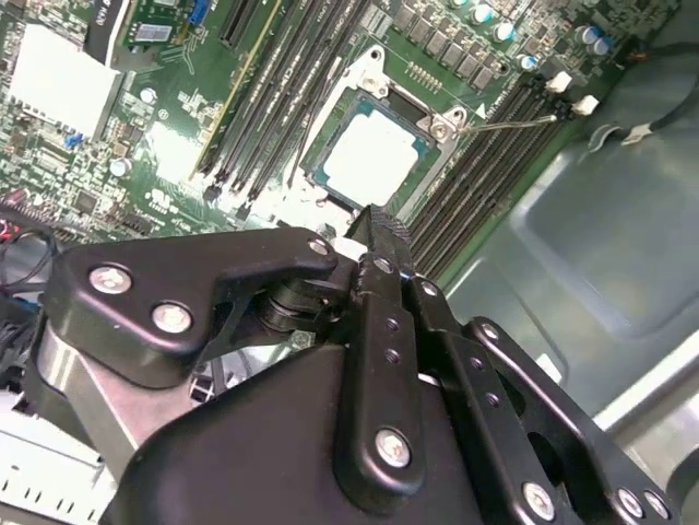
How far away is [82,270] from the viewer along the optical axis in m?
0.070

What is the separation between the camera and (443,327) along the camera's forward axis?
0.381ft

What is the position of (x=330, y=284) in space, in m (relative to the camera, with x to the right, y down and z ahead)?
(-0.005, 0.007, 0.114)

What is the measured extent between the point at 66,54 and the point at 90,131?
3.9 centimetres

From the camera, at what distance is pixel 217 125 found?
21.3 cm

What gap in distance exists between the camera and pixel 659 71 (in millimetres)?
213

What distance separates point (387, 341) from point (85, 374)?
54 millimetres

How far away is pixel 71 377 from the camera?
70 mm

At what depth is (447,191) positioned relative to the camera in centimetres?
26.1

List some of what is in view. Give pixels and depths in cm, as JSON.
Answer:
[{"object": "cpu", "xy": [371, 159], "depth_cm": 24.6}]

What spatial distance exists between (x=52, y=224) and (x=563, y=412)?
0.295 meters

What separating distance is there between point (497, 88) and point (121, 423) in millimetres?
242

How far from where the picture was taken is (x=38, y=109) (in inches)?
9.11

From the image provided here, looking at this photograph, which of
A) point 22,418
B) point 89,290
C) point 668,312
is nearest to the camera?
point 89,290

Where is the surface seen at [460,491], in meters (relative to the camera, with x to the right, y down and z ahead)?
(0.019, 0.039, 0.071)

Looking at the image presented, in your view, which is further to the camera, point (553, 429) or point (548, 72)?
point (548, 72)

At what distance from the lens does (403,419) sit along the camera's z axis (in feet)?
0.234

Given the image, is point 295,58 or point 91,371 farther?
point 295,58
